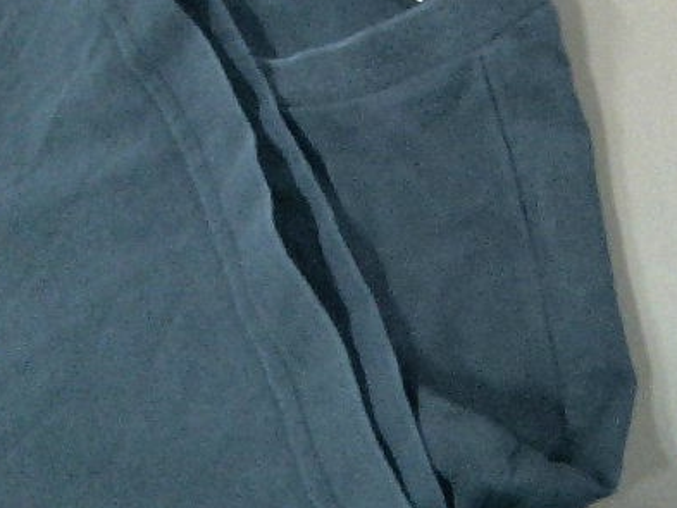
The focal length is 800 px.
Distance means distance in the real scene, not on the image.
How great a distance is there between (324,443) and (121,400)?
0.06m

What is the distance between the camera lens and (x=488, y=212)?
0.19 m

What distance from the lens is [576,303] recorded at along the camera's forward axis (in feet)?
0.58

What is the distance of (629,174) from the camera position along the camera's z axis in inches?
7.18

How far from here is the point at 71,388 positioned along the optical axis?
0.713ft

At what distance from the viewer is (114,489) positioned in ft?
0.68

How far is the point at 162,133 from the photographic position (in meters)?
0.23

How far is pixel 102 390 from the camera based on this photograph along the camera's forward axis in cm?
21.5

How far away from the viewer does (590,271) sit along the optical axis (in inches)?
6.99

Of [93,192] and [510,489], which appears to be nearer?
[510,489]

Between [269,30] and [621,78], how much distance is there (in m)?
0.10

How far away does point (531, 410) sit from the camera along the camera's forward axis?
0.582ft

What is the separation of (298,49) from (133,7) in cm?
4.9

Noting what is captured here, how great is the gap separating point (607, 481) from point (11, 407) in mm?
156

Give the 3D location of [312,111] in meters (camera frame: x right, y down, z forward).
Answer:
(-0.006, -0.037, 0.211)

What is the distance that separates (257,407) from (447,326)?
0.05 metres

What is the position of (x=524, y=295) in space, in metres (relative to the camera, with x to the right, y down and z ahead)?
(0.044, 0.010, 0.184)

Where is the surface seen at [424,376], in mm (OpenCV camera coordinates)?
(20, 29, 187)

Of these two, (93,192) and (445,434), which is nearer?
(445,434)

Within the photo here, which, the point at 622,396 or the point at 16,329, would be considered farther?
the point at 16,329

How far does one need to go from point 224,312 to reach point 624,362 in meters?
0.10
